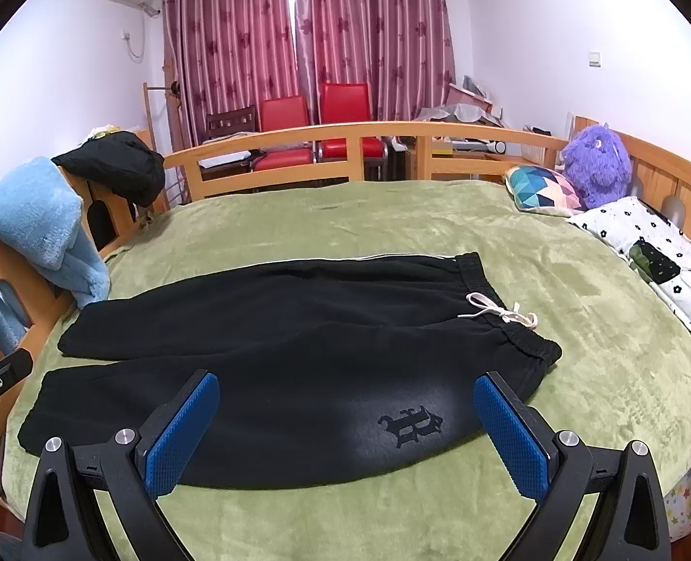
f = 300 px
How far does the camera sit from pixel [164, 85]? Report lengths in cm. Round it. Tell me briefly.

It's about 184 cm away.

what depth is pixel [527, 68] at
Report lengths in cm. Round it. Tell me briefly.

Close to 130 cm.

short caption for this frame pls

Black drawstring pants laid out on a bed

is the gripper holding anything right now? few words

No, jaws open and empty

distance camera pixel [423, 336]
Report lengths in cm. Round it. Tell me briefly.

That's 42 cm.

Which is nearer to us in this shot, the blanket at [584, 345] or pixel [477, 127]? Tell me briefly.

The blanket at [584, 345] is the nearer one.

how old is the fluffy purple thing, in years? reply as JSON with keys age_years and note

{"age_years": null, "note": "can't tell its age from a photo"}

